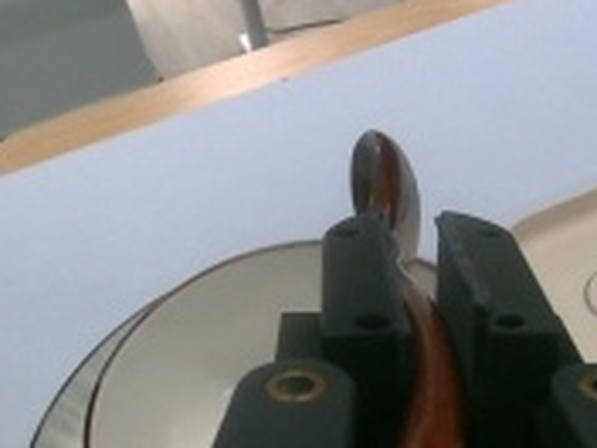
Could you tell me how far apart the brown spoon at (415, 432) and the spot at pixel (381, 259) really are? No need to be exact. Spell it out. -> One inch.
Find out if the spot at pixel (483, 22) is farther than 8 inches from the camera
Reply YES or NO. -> YES.
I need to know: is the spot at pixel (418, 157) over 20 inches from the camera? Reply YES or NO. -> NO.
